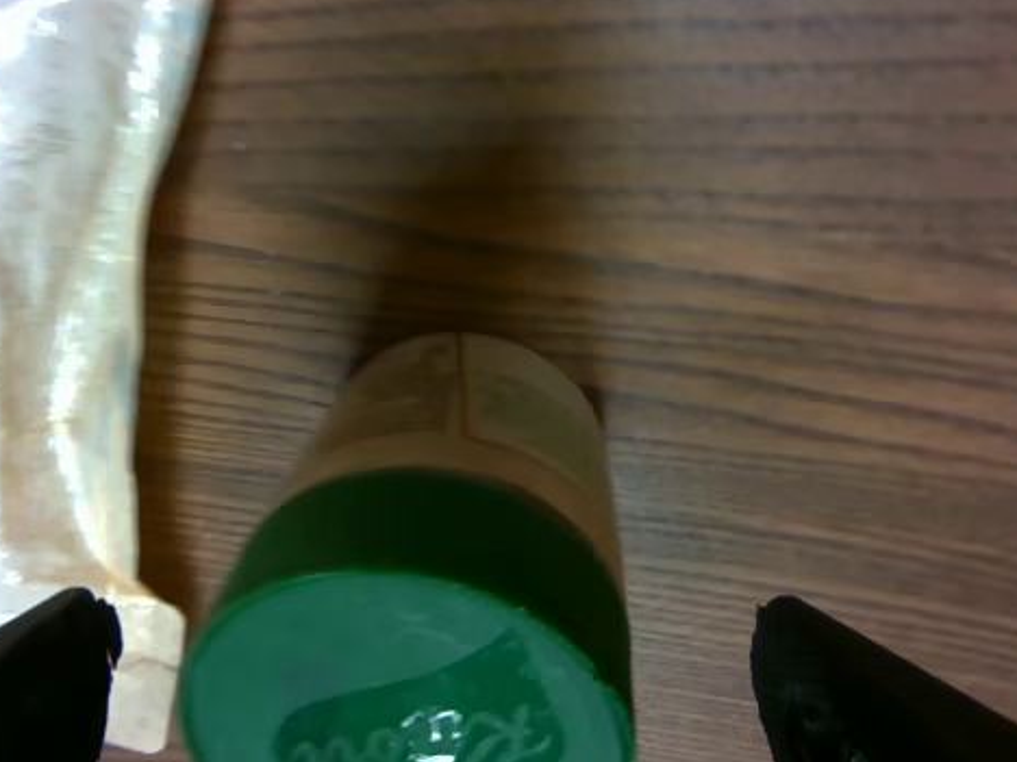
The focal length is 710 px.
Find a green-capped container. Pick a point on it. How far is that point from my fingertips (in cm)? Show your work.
Where the fingertips would meet: at (446, 631), depth ≈ 9.5 cm
Green-capped container: at (413, 643), depth ≈ 8.7 cm
Ahead = object depth − fingertip depth = 8.7 − 9.5 = -0.8 cm
Right of the fingertips ≈ -0.4 cm
Down from the fingertips ≈ -0.1 cm
Straight-line distance = √(ahead² + right² + down²) = √((-0.8)² + (-0.4)² + (-0.1)²) = 0.9 cm
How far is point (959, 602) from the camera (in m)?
0.174
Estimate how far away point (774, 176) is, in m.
0.140
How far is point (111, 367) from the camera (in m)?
0.151
